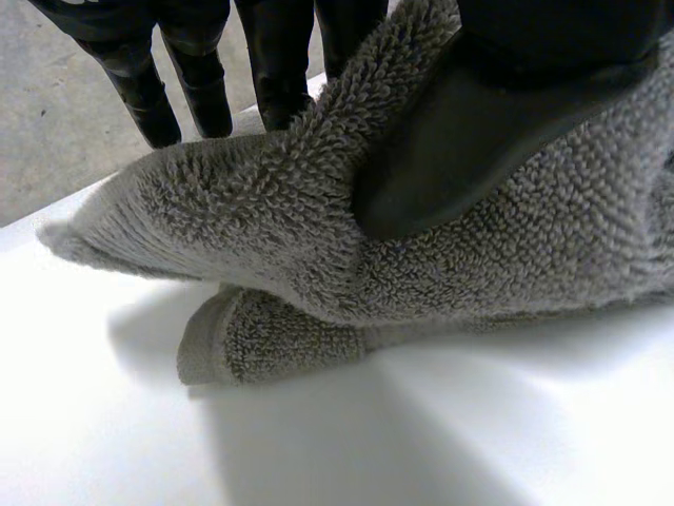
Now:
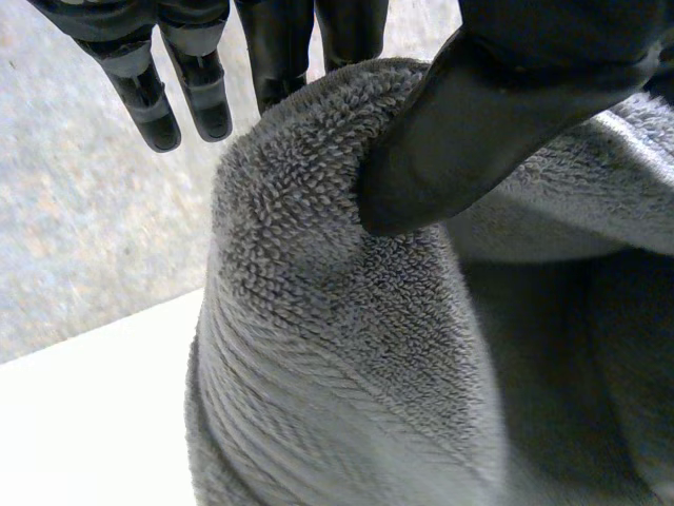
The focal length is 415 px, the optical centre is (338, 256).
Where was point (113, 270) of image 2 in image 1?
[32, 138]
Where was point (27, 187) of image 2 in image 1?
out of view
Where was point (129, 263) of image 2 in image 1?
[50, 128]
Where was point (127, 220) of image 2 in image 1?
[32, 71]
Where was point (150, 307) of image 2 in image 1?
[91, 181]
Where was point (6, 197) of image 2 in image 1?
out of view
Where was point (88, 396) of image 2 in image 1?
[27, 273]
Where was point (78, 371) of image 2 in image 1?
[13, 253]
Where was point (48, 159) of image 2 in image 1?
out of view
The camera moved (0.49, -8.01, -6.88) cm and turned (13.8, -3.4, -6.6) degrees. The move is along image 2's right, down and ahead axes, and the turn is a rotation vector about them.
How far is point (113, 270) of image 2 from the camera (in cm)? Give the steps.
Match in image 1: (32, 138)
Lens distortion: small
Without the rotation = (32, 138) rotated by (-13.8, 3.4, 6.6) degrees = (90, 213)
Shift in y = 213 − 270 = -57 px
Pixels from centre = 213 − 256 = -43 px
Depth = (focal length × move down − pixels from centre × move ahead) / shift = (415 × (-8.01) − (-43) × (-6.88)) / (-57) = (-3324.15 − 295.84) / (-57) = -3619.99 / (-57) = 63.5 cm
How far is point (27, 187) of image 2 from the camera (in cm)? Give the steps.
Match in image 1: out of view, so can't triangulate
Depth by eye ≈ 56.0 cm
